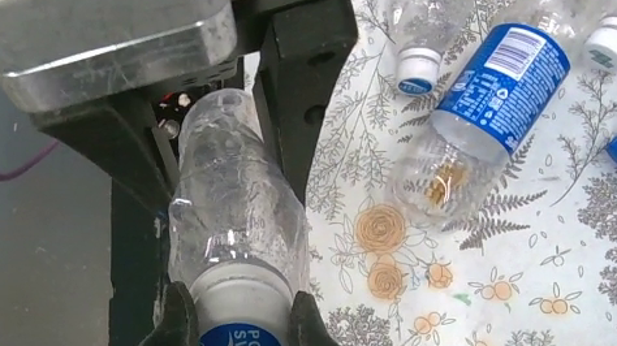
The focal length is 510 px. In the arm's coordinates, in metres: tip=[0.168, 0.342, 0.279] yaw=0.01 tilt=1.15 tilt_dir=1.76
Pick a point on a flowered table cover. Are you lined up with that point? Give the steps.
Flowered table cover: at (542, 298)
Spot straight below the gripper: (384, 340)
Gap right in the image ~ 0.108 m
Gap up in the image ~ 0.027 m
Image right, in the arm's axes = (cos(yaw), sin(yaw)) = (cos(0.01), sin(0.01)) = (1.000, 0.010)
Image up, in the arm's axes = (-sin(yaw), cos(yaw)) = (-0.010, 1.000)
Move = gap right * image right + gap up * image up = 0.108 * (1.000, 0.010) + 0.027 * (-0.010, 1.000) = (0.108, 0.028) m
Target = tip + move = (0.168, 0.342) + (0.108, 0.028) = (0.276, 0.370) m
Distance to move = sqrt(0.108**2 + 0.028**2) = 0.112 m
Lined up (within 0.02 m)? 0.112 >= 0.02, so no
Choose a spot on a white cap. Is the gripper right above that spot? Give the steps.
White cap: at (615, 44)
Spot straight below the gripper: (384, 340)
Gap right in the image ~ 0.162 m
Gap up in the image ~ 0.181 m
Image right, in the arm's axes = (cos(yaw), sin(yaw)) = (cos(0.01), sin(0.01)) = (1.000, 0.010)
Image up, in the arm's axes = (-sin(yaw), cos(yaw)) = (-0.010, 1.000)
Move = gap right * image right + gap up * image up = 0.162 * (1.000, 0.010) + 0.181 * (-0.010, 1.000) = (0.160, 0.183) m
Target = tip + move = (0.168, 0.342) + (0.160, 0.183) = (0.328, 0.525) m
Distance to move = sqrt(0.160**2 + 0.183**2) = 0.243 m
Lined up (within 0.02 m)? 0.243 >= 0.02, so no
